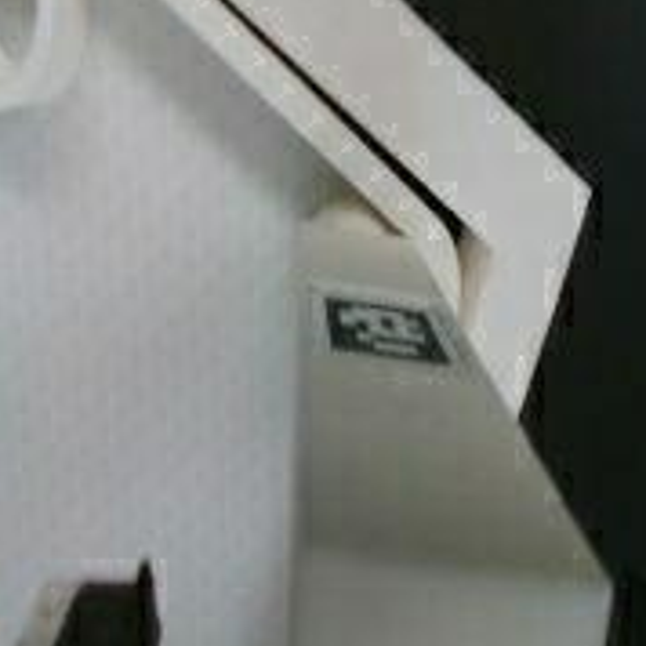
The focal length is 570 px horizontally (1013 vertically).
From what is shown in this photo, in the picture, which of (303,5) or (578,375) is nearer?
(303,5)

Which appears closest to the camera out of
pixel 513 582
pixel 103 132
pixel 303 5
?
pixel 513 582

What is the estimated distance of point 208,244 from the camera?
17.6 centimetres

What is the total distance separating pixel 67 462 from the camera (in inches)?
7.24

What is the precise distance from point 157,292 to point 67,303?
0.03 metres

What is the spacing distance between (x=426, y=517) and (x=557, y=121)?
135 millimetres

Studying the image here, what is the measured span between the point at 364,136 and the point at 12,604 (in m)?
0.14

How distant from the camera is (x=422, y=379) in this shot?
8.9 centimetres

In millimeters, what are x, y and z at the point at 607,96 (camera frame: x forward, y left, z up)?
(174, -88, 39)

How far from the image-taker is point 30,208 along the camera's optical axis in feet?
0.57

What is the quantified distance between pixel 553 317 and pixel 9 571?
0.18 metres

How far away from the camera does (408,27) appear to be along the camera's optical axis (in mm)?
141

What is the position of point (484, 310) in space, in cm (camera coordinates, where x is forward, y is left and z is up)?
(15.1, -4.3, 0.2)

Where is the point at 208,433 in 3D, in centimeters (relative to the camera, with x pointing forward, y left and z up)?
(18.4, 3.6, -2.0)

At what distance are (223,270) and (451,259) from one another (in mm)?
70

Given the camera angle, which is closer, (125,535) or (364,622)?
(364,622)

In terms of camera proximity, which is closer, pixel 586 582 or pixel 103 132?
pixel 586 582

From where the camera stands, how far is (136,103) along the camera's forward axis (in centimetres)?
16.9

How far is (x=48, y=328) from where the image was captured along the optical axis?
17.8 centimetres

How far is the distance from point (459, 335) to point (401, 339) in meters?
0.01

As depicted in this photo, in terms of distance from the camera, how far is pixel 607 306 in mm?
183

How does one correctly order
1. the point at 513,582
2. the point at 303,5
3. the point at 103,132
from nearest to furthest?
the point at 513,582
the point at 303,5
the point at 103,132

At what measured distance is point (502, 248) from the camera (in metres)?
0.15
